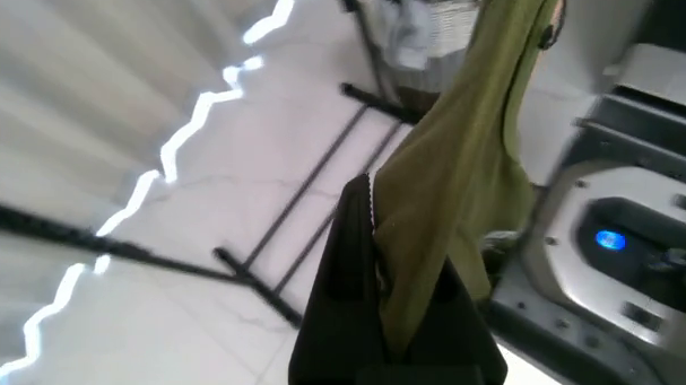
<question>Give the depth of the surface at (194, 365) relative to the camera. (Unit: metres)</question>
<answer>1.098 metres.</answer>
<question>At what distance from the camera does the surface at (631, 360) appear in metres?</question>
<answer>0.282 metres.</answer>
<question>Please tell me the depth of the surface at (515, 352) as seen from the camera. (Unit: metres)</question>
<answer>0.295 metres.</answer>
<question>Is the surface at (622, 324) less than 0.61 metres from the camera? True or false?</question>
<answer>True.</answer>
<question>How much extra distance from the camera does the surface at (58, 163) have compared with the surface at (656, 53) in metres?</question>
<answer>0.790 metres.</answer>
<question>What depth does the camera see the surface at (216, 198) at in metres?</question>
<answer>1.300 metres.</answer>
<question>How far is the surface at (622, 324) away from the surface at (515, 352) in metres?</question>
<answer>0.082 metres.</answer>
